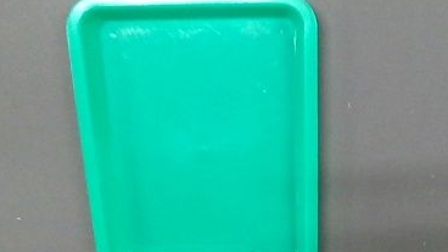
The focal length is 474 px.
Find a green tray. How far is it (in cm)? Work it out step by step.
Position in the image: (205, 134)
Opposite edges: (81, 141), (320, 138)
Size in the image = sqrt((320 - 81)^2 + (141 - 138)^2) = 239 px
Real size: about 26.5 cm
Depth = focal length * real size / size in the image = 474 * 26.5 / 239 = 52.6 cm
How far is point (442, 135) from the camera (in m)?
0.551
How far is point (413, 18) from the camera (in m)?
0.515
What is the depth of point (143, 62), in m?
0.527
